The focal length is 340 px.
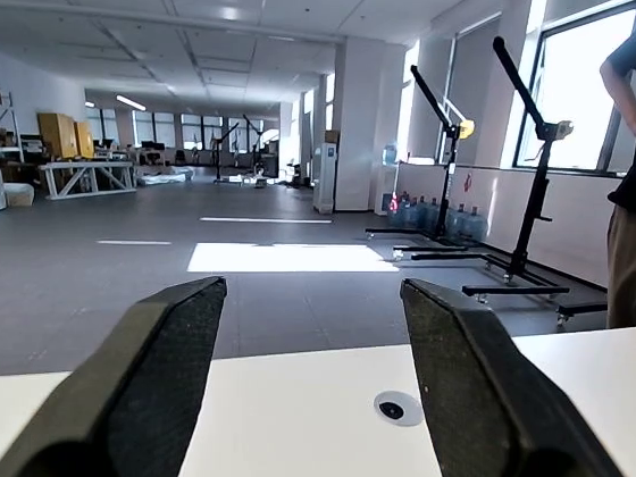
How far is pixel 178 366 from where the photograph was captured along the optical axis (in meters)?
0.072

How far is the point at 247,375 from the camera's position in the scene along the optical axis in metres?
0.449

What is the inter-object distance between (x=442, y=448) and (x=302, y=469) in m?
0.303

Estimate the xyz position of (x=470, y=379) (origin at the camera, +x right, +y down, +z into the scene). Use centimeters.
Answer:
(2.8, 2.6, 6.1)

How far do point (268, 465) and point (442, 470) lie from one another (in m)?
0.310

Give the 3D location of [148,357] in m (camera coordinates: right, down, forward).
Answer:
(-0.030, 0.021, 0.061)

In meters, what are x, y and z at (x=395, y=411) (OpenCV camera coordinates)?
(0.092, 0.205, 0.394)

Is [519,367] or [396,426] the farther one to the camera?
[396,426]

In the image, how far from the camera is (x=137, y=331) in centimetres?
6.5

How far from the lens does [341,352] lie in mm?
509

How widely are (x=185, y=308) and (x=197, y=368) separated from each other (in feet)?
0.056

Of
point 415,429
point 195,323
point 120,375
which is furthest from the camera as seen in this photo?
point 415,429

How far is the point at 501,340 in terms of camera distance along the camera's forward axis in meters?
0.064

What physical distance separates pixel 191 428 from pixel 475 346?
0.065m

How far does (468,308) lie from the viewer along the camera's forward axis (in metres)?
0.072

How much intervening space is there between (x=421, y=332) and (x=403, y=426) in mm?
349

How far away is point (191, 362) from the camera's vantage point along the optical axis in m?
0.078

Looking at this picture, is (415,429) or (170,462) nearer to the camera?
(170,462)

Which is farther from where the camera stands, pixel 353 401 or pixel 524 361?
pixel 353 401

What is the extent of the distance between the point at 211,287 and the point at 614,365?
2.159ft

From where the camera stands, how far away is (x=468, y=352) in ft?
0.206

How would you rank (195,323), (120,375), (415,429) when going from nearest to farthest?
(120,375) < (195,323) < (415,429)

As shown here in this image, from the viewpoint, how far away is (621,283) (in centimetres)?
125.9
